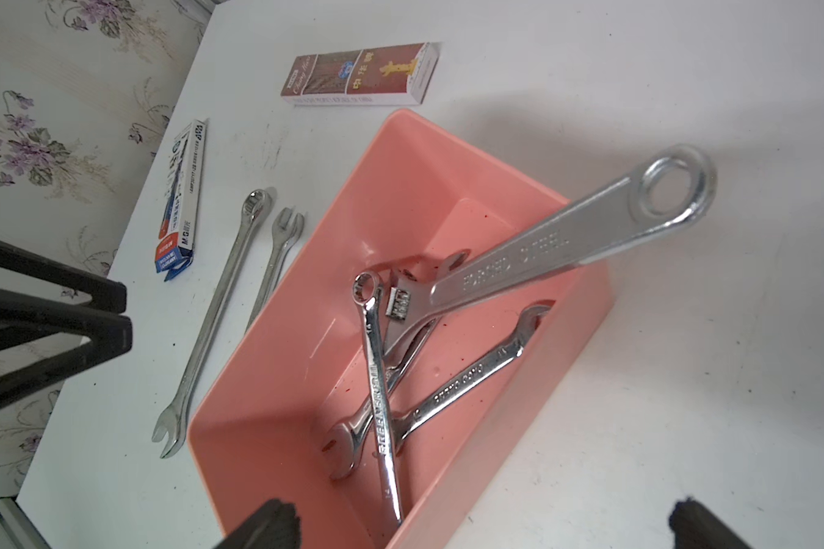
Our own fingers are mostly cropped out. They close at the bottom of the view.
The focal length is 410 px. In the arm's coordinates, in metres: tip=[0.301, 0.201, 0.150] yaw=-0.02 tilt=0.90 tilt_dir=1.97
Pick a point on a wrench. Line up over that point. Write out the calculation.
Wrench: at (610, 221)
Going straight down, the gripper lands at: (599, 480)
Gap right in the picture ~ 0.030 m
Gap up in the picture ~ 0.090 m
Picture right, in the arm's axes = (cos(yaw), sin(yaw)) = (cos(-0.02), sin(-0.02)) = (1.000, -0.020)
Picture up, in the arm's axes = (-sin(yaw), cos(yaw)) = (0.020, 1.000)
Move = gap right * picture right + gap up * picture up = 0.030 * (1.000, -0.020) + 0.090 * (0.020, 1.000) = (0.032, 0.089) m
New position = tip + move = (0.301, 0.201) + (0.032, 0.089) = (0.333, 0.290) m
Length of the move = sqrt(0.032**2 + 0.089**2) = 0.095 m
Lined up to begin with (within 0.02 m)? 0.095 >= 0.02, so no
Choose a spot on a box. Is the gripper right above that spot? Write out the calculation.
Box: at (378, 76)
Going straight down, the gripper lands at: (599, 480)
Gap right in the picture ~ -0.168 m
Gap up in the picture ~ 0.315 m
Picture right, in the arm's axes = (cos(yaw), sin(yaw)) = (cos(-0.02), sin(-0.02)) = (1.000, -0.020)
Picture up, in the arm's axes = (-sin(yaw), cos(yaw)) = (0.020, 1.000)
Move = gap right * picture right + gap up * picture up = -0.168 * (1.000, -0.020) + 0.315 * (0.020, 1.000) = (-0.162, 0.318) m
New position = tip + move = (0.301, 0.201) + (-0.162, 0.318) = (0.139, 0.519) m
Length of the move = sqrt((-0.162)**2 + 0.318**2) = 0.357 m
Lined up (within 0.02 m)? 0.357 >= 0.02, so no
